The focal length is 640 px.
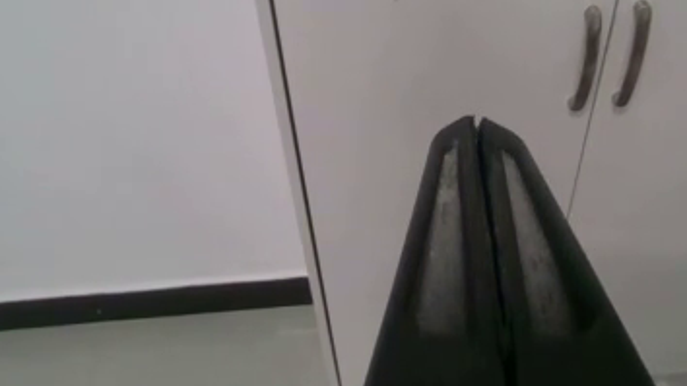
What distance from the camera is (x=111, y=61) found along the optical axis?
851 mm

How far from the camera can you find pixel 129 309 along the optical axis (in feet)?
3.973

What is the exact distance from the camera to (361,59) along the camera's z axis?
0.489m

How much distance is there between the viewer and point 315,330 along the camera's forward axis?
1185mm

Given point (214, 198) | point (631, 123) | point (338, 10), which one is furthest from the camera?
point (214, 198)

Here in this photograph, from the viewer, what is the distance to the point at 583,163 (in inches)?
23.24

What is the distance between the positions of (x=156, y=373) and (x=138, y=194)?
336 mm

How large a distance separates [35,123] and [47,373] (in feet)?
1.611

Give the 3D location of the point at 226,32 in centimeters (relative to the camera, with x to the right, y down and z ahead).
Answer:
(-14.5, -20.4, 82.1)

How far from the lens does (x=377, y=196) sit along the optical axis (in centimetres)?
60.0

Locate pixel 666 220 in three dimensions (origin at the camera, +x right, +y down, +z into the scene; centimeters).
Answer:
(35.2, 3.0, 65.8)

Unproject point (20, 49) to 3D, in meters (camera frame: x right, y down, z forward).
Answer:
(-0.397, -0.180, 0.842)

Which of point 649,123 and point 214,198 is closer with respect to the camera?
point 649,123

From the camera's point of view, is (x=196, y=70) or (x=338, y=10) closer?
(x=338, y=10)

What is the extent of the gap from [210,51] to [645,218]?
56.8cm

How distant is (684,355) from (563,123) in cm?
53.6

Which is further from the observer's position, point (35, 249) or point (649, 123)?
point (35, 249)

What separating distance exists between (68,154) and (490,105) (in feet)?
2.205

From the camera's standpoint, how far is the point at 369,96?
0.515 meters

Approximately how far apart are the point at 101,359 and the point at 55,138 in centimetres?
44.2

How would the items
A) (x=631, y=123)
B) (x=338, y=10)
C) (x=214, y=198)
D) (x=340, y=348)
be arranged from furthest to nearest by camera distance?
(x=214, y=198), (x=340, y=348), (x=631, y=123), (x=338, y=10)

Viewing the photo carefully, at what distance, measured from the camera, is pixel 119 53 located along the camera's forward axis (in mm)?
844

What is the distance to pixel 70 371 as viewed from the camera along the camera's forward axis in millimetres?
1183
